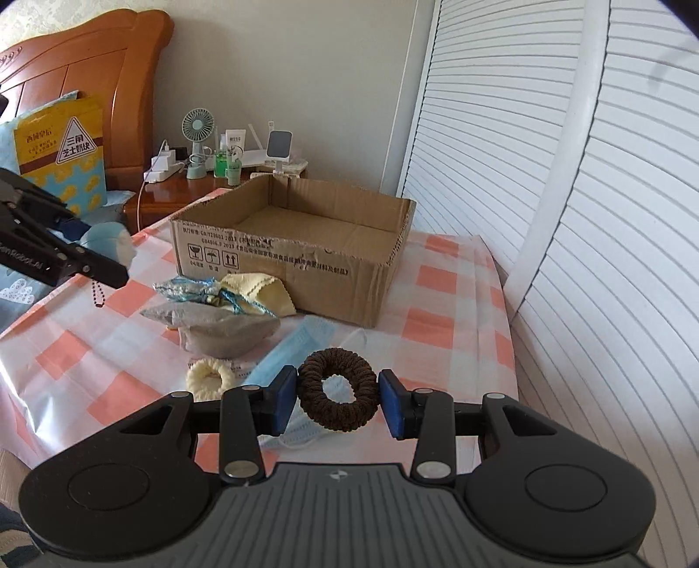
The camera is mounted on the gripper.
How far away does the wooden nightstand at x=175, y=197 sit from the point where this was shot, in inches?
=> 28.5 in
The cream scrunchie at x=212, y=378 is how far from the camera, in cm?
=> 25.9 cm
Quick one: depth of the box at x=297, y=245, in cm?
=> 30.0 cm
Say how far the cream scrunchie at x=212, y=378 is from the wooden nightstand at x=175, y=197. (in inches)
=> 25.5 in
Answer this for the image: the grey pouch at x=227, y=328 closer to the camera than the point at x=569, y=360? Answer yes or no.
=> yes
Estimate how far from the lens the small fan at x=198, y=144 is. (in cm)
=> 80.6 cm
